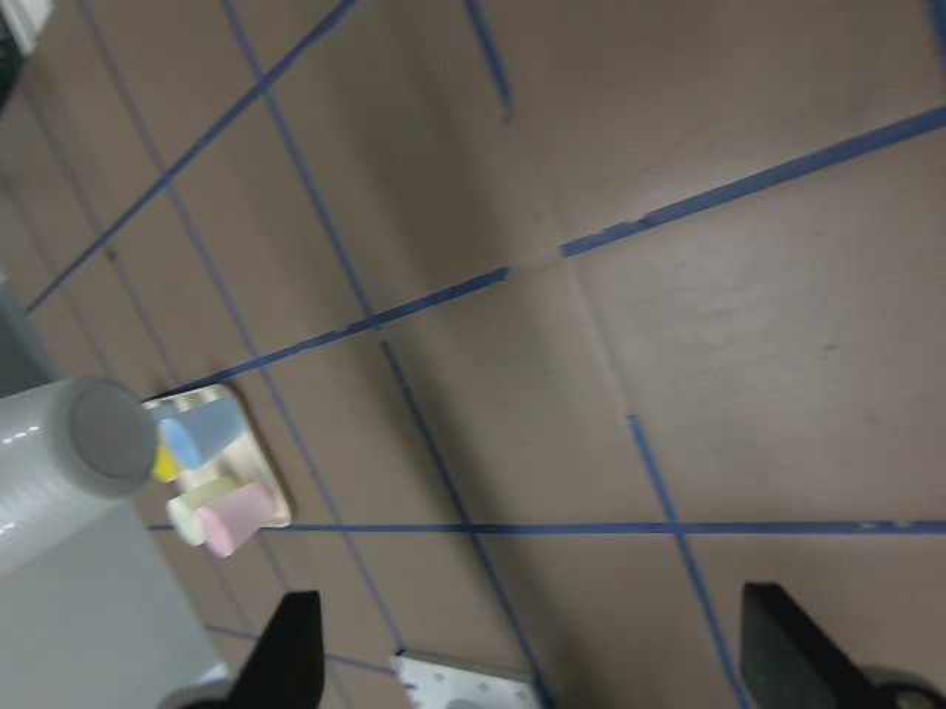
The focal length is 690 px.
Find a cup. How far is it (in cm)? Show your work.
Position in the image: (231, 517)
Opposite edges: (206, 535), (274, 501)
Apparent size = √((274 − 206)² + (535 − 501)²) = 76 px
True size ≈ 9.9 cm
Distance = focal length × true size ÷ apparent size = 690 × 9.9 ÷ 76 = 89.9 cm
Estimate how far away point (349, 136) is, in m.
0.589
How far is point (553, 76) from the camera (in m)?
0.451
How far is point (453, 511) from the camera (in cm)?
72.3
